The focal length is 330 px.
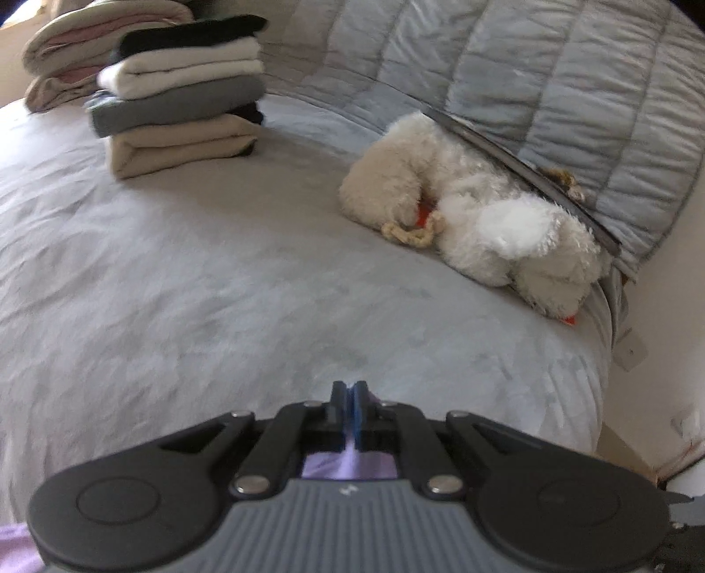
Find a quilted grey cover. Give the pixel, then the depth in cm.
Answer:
(550, 79), 32.1 cm

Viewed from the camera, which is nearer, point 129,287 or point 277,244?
point 129,287

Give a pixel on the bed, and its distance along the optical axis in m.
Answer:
(220, 273), 0.225 m

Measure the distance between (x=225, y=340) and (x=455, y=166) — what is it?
0.919 feet

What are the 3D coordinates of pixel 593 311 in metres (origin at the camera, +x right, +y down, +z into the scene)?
(0.300, 0.000, 0.322)

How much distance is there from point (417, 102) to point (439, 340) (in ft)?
1.45

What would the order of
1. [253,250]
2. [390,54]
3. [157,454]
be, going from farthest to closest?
1. [390,54]
2. [253,250]
3. [157,454]

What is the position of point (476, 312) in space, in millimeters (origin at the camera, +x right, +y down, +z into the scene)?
(107, 1, 262)

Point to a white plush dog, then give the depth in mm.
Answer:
(484, 211), 276 mm

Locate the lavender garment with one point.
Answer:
(347, 464)

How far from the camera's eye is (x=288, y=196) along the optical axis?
317mm

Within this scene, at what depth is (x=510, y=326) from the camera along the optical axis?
263mm

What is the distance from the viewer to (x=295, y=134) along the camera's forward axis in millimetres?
425

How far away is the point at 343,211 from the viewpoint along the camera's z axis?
317 millimetres

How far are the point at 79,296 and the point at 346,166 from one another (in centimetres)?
33.5

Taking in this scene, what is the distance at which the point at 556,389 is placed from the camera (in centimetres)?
22.4

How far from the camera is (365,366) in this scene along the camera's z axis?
20.2 cm

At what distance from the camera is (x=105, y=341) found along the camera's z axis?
16.4cm

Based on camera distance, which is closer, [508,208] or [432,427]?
[432,427]

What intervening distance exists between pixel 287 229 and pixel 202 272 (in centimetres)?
8.7

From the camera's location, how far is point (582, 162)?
1.147ft
